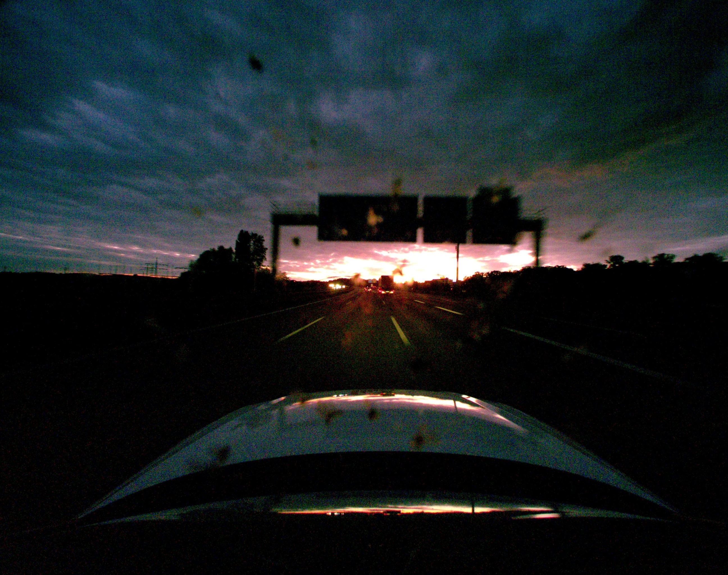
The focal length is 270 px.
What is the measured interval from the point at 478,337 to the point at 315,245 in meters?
19.1

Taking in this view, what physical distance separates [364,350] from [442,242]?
63.9ft

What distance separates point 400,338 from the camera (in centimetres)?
816

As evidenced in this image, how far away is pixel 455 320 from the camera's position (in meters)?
12.1

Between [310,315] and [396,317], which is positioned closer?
[396,317]

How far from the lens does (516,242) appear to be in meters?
23.8

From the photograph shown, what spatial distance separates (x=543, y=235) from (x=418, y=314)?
16414mm

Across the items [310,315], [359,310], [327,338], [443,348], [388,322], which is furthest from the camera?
[359,310]

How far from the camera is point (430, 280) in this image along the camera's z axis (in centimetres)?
7725

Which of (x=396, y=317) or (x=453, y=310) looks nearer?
(x=396, y=317)

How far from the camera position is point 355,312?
17778 mm

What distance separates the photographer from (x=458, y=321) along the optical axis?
11.9m

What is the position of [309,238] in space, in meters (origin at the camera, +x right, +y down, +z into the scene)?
(-5.36, -4.20, 24.63)

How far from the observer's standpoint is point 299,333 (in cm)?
942

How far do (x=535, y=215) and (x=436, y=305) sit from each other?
479 inches

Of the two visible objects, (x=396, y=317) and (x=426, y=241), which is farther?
(x=426, y=241)

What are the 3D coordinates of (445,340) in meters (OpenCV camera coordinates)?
(2.17, 1.53, 7.69)

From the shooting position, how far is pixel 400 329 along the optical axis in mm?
9827

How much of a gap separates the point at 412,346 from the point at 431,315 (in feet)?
26.8

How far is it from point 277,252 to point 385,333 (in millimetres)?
19549

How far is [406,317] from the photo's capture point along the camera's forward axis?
1381cm

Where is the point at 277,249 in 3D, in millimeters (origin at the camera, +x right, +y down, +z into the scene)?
(-8668, -3402, 25669)

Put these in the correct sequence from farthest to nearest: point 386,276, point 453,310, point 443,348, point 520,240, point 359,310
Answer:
point 386,276, point 520,240, point 359,310, point 453,310, point 443,348
